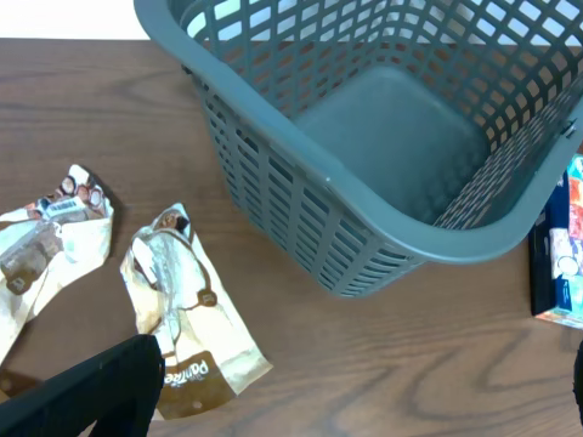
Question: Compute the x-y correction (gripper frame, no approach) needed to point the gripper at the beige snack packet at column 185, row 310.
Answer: left by 17.2 cm and down by 19.6 cm

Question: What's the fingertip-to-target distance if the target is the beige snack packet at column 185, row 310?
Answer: 36.7 cm

